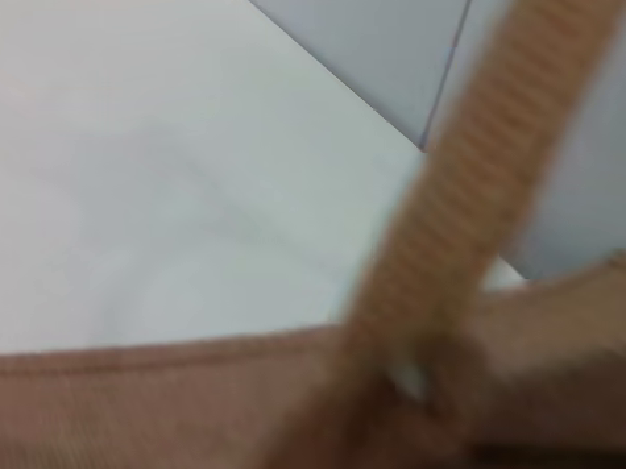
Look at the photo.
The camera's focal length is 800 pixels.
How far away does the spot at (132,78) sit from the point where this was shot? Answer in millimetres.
521 millimetres
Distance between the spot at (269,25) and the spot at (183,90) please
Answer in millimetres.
131 millimetres
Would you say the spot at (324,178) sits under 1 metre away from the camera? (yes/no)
Yes
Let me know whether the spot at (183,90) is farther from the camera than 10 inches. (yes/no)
Yes
